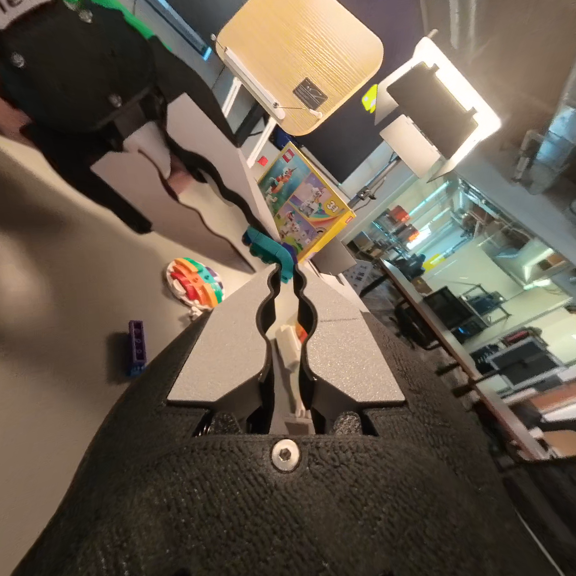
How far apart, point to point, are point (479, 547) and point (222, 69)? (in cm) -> About 330.9 cm.
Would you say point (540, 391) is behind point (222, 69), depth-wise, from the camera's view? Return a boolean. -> True
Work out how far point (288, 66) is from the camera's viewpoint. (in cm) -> About 50.4 cm.
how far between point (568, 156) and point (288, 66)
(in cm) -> About 400.2 cm.
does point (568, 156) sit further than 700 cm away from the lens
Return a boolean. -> False
